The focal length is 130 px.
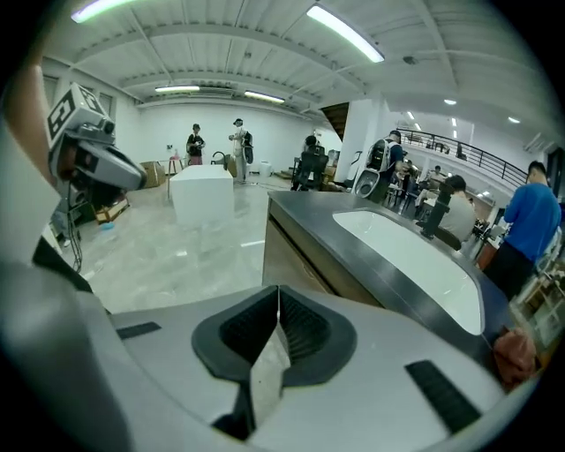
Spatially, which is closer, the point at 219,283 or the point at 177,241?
the point at 219,283

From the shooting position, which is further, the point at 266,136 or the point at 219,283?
the point at 266,136

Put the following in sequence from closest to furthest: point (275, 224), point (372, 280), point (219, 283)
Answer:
point (372, 280) < point (275, 224) < point (219, 283)

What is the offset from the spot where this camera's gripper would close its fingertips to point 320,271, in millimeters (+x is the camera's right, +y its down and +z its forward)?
(87, 51, 149)

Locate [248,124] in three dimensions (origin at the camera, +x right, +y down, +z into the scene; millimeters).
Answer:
(-1095, -3247, 3907)

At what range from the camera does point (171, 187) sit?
125.1 cm

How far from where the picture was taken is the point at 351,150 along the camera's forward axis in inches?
121.85

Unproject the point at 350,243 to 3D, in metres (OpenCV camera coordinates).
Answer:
(0.140, 0.046, 0.246)

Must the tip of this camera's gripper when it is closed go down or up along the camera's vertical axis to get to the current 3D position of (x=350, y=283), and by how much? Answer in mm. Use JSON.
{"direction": "down", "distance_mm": 49}

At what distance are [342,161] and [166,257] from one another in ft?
13.52

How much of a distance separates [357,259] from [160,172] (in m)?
4.47

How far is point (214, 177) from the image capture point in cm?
147.9

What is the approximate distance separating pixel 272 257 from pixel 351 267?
341 mm

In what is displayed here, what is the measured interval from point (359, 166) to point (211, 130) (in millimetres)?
4452

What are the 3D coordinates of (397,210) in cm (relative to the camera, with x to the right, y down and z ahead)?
(275.1, -22.8, 253.9)

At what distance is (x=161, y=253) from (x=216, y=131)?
425.4 centimetres

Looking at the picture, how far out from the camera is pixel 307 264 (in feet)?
0.96

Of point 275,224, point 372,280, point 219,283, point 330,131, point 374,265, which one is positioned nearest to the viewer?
point 372,280

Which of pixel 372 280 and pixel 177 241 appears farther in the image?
pixel 177 241

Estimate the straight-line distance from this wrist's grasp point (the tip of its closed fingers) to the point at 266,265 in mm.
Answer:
488

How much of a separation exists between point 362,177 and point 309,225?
2193 millimetres

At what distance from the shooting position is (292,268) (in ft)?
1.18

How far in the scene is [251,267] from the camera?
110.9cm

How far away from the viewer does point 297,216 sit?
12.79 inches

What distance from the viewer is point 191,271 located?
3.099 feet

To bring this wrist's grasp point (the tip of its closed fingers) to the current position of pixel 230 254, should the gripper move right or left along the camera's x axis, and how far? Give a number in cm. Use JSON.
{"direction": "left", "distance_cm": 46.6}

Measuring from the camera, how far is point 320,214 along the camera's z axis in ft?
1.17
